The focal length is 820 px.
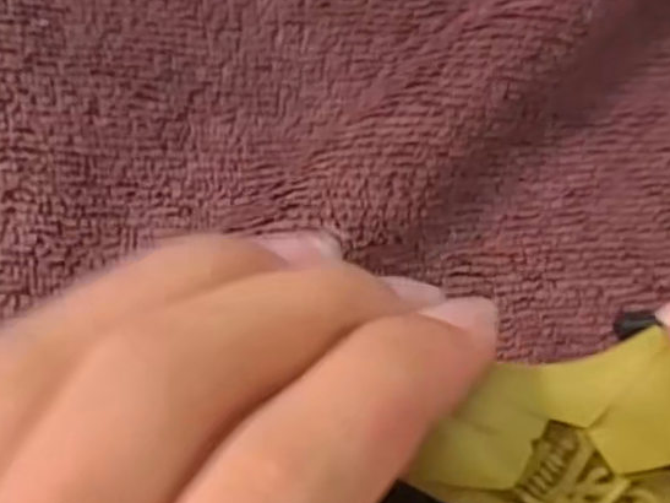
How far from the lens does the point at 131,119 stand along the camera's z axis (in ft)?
0.56

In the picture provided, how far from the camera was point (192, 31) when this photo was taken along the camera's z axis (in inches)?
6.87

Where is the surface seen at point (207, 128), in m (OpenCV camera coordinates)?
(-0.024, -0.024, 0.172)

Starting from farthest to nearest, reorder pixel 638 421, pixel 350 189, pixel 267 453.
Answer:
pixel 350 189 → pixel 638 421 → pixel 267 453

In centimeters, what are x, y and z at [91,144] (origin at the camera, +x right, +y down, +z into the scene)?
(-4.5, -2.0, 16.8)

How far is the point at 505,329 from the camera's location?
6.48 inches

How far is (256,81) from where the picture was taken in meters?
0.17

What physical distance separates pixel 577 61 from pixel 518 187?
1.11 inches

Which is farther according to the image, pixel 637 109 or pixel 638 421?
pixel 637 109

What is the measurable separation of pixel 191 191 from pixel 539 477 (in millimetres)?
90

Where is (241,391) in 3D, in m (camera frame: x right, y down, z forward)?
(-0.010, 0.016, 0.095)

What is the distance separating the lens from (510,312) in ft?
0.54

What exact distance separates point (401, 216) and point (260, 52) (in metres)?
0.05

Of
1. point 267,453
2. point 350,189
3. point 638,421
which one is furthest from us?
point 350,189

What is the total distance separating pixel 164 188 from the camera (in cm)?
17.0

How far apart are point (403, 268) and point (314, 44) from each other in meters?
0.05

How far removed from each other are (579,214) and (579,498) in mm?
70

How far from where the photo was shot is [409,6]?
176mm

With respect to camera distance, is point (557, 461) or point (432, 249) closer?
point (557, 461)

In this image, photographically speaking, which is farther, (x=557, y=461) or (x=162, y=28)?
(x=162, y=28)

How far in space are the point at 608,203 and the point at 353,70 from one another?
0.199 feet

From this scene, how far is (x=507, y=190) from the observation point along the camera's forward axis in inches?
6.66

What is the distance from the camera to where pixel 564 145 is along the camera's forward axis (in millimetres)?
171
